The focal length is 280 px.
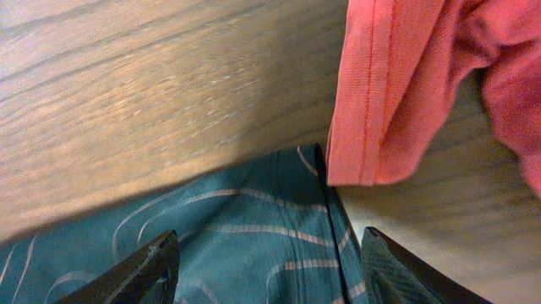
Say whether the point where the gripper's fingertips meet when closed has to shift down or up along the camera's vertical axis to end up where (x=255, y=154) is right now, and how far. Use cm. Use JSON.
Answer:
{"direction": "up", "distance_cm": 3.3}

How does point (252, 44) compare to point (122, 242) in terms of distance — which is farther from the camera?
point (122, 242)

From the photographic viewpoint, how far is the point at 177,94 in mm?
136

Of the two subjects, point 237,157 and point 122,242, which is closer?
point 237,157

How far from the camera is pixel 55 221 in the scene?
0.167 m

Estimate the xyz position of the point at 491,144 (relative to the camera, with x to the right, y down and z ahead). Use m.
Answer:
(0.083, -0.002, 0.101)

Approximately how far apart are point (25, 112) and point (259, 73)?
0.498 feet

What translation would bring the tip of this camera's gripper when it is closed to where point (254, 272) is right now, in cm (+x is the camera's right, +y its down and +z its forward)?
(-0.6, 2.3, 3.5)

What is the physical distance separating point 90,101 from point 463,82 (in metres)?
0.181

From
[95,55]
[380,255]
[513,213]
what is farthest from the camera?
[95,55]

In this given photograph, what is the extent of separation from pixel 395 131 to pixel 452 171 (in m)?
0.032

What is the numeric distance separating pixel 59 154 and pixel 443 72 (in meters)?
0.198

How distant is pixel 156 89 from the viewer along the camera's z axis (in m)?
0.140

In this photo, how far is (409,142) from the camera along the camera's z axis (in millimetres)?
94

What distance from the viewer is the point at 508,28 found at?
0.086 meters

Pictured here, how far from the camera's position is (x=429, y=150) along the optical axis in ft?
0.352

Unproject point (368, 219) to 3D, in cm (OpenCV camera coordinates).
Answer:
(4.2, 2.9, 11.6)

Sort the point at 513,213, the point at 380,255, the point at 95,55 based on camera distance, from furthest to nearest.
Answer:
the point at 95,55, the point at 513,213, the point at 380,255

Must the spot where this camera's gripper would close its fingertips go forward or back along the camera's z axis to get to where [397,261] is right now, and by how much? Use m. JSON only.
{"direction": "back", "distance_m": 0.025}

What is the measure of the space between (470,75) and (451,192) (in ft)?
0.147

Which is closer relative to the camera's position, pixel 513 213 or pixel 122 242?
pixel 513 213

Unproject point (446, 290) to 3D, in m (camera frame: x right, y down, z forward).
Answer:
(0.037, 0.029, 0.056)

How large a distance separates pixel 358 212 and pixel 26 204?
0.201m

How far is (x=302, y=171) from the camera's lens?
4.78 inches

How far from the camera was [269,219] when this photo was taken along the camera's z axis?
128 mm

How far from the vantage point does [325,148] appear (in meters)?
0.119

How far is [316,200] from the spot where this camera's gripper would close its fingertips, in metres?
0.036
